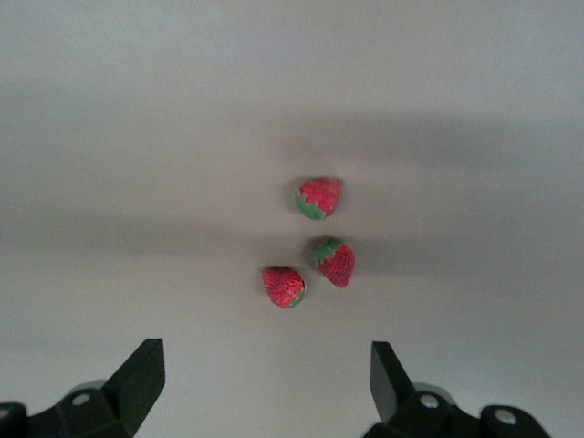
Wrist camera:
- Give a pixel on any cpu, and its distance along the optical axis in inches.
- Not in view
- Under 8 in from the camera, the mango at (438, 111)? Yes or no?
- No mango visible
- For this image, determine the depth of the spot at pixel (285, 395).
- 14.2 in
